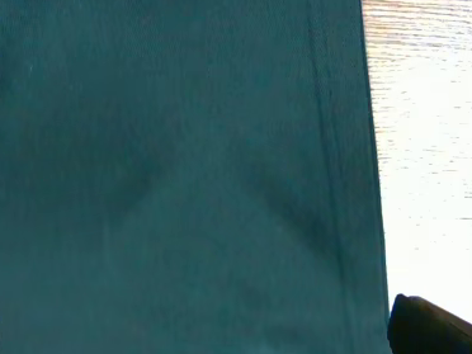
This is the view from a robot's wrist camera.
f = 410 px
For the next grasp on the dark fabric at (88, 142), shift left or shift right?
The dark fabric? left.
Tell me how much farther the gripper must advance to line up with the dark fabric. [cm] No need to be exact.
10 centimeters along the approach axis.
